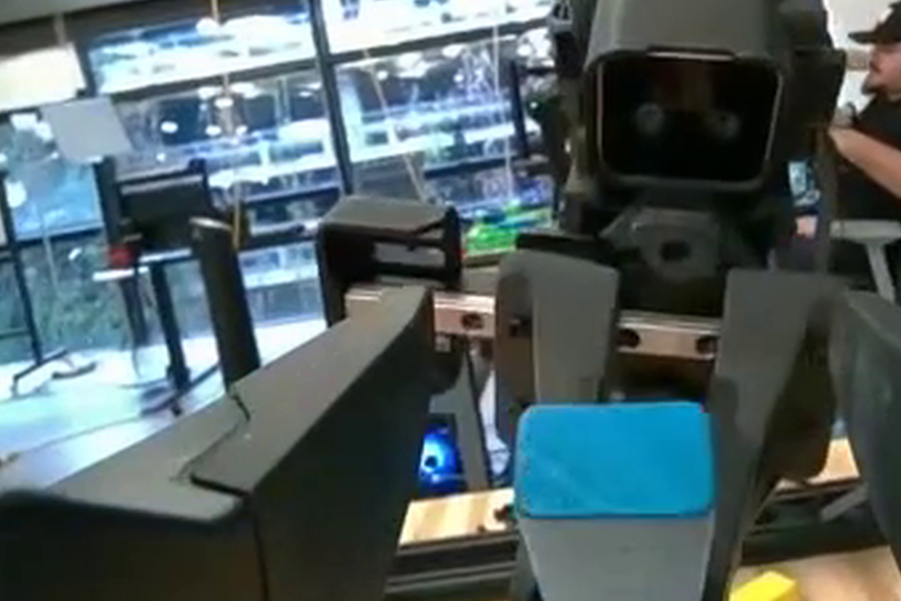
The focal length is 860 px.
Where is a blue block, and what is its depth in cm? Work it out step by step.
Position in the image: (613, 459)
Opposite edges: (518, 460), (711, 460)
Apparent size = 711 − 518 = 193 px
Actual size ≈ 2.4 cm
Distance from the camera = focal length × actual size / apparent size = 860 × 2.4 / 193 = 10.7 cm
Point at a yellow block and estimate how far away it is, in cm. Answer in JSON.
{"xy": [767, 597], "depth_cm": 56.7}
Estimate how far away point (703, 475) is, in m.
0.106
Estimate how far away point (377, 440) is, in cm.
8.2
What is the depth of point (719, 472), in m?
0.168
